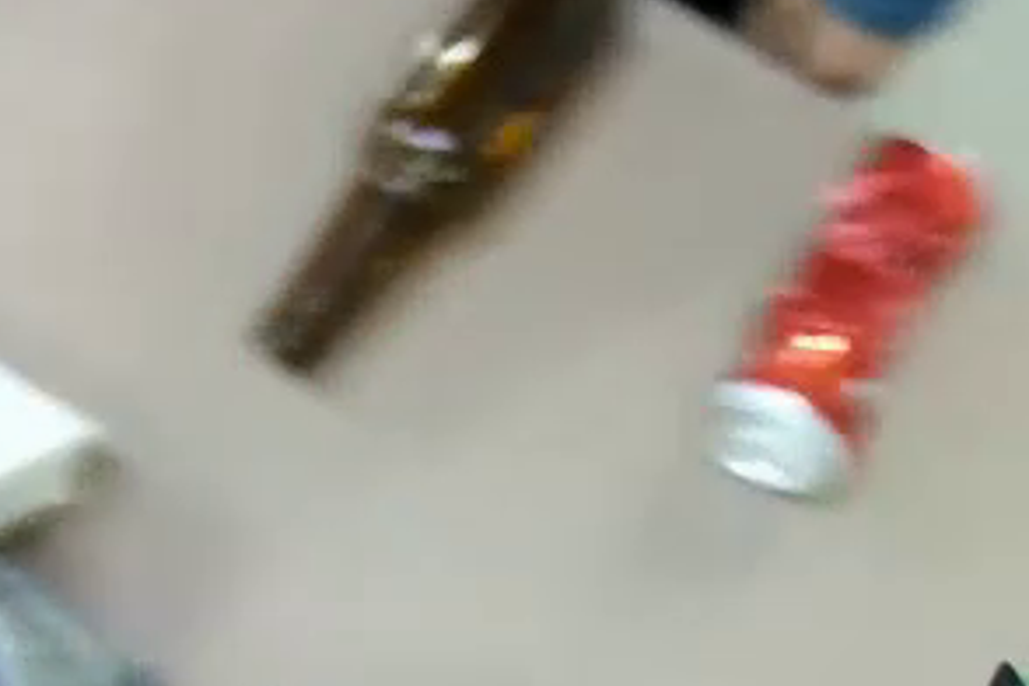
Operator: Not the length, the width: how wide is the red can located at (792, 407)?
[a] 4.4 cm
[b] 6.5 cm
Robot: a
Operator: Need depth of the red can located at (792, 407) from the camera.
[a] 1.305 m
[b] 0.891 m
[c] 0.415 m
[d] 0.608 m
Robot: c
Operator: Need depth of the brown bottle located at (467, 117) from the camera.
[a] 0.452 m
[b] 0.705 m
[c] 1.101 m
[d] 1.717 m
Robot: a
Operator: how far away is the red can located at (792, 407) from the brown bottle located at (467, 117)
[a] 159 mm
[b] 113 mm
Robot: a
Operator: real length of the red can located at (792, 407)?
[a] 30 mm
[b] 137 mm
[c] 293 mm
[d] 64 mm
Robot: b
